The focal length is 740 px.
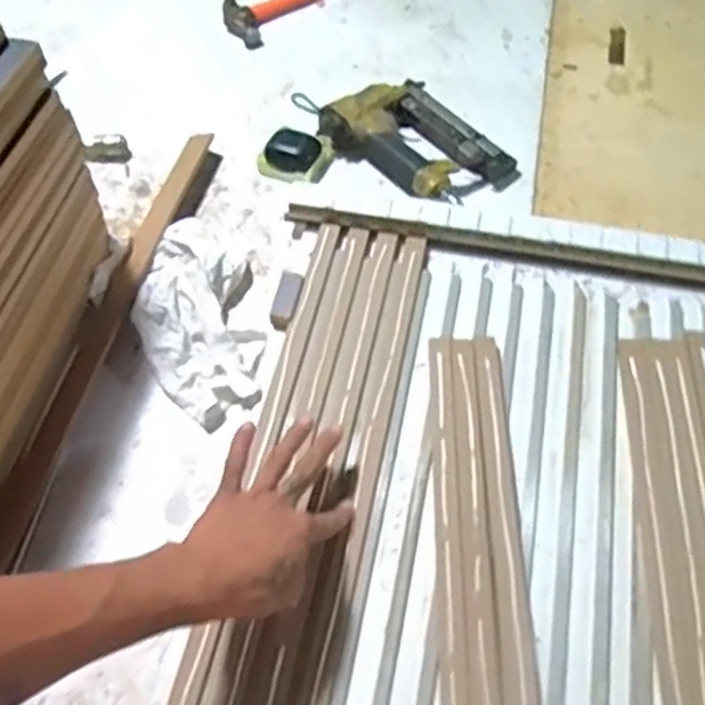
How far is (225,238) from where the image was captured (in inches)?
30.95

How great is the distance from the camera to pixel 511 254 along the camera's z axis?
0.749 meters

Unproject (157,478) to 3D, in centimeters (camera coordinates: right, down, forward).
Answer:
(-17.0, 11.0, 65.5)

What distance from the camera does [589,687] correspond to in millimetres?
541

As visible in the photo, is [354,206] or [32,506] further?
[354,206]

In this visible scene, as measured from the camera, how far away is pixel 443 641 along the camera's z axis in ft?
1.818

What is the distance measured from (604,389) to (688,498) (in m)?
0.115

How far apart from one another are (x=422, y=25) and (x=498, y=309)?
0.476 meters

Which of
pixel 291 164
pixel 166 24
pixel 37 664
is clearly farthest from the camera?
pixel 166 24

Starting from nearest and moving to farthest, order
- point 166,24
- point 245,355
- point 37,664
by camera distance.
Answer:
point 37,664, point 245,355, point 166,24

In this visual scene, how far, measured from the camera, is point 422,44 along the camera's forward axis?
0.963 metres

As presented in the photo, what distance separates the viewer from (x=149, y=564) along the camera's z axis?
453 mm

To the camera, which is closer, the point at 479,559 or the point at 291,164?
the point at 479,559

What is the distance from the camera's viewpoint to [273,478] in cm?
55.2

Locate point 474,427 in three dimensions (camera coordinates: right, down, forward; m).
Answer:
(0.105, 0.065, 0.642)

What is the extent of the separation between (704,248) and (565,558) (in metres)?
0.344

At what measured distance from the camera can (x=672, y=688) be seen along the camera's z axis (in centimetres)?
53.3

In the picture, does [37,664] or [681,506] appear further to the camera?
[681,506]

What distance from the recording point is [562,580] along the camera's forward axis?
1.901 ft

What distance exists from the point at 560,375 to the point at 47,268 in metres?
0.463

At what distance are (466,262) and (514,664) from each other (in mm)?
378

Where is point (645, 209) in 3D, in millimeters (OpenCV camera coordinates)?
(323, -158, 813)

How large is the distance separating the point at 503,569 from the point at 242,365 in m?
0.295
